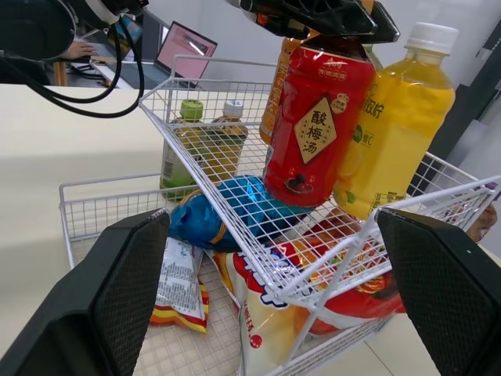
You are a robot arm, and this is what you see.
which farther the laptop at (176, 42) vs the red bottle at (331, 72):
laptop
